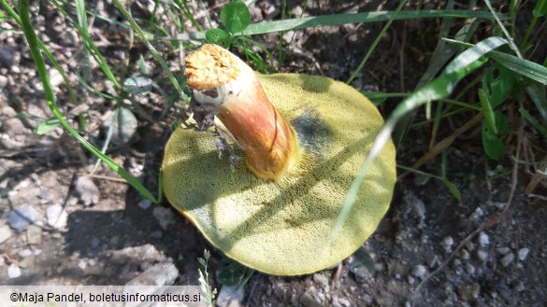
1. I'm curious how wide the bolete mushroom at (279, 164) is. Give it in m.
Looks like 0.083 m.
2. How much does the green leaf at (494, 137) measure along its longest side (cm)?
Approximately 1.7 cm.
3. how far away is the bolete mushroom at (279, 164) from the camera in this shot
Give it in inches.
Close to 8.1 in.
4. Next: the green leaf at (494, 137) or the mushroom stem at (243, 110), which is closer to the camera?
The mushroom stem is closer.
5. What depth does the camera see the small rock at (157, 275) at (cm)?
23.4 cm or so.
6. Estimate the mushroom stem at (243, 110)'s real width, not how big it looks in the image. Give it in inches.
It's about 0.6 in across.
